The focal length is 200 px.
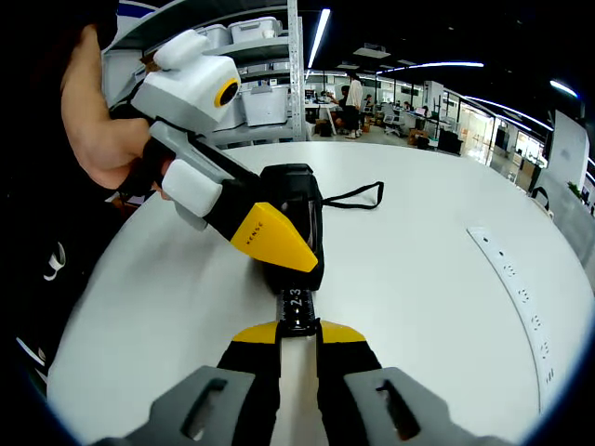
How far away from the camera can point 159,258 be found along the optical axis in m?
0.186

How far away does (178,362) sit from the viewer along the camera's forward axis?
0.099 metres

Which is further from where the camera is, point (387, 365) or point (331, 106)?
point (331, 106)

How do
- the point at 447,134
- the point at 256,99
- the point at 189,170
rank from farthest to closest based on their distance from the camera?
the point at 447,134, the point at 256,99, the point at 189,170

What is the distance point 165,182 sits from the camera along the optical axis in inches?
3.20

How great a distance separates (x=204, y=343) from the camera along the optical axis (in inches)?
4.58

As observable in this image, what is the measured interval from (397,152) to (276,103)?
3.017 feet

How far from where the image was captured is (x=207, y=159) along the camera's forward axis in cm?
10.2

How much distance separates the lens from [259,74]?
1615 mm

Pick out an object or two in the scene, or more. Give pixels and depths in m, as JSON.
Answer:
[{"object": "blade", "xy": [296, 301], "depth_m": 0.125}]

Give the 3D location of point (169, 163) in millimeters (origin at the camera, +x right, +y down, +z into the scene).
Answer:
(-75, -37, 90)

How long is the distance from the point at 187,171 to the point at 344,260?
0.150m

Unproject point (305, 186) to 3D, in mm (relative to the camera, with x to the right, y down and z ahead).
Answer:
(3, -28, 127)

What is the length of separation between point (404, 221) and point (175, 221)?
12.53 inches

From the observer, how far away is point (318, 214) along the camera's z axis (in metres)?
0.131

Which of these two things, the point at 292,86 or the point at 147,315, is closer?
the point at 147,315

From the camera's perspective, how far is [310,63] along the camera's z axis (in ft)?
14.435

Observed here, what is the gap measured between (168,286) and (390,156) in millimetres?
531
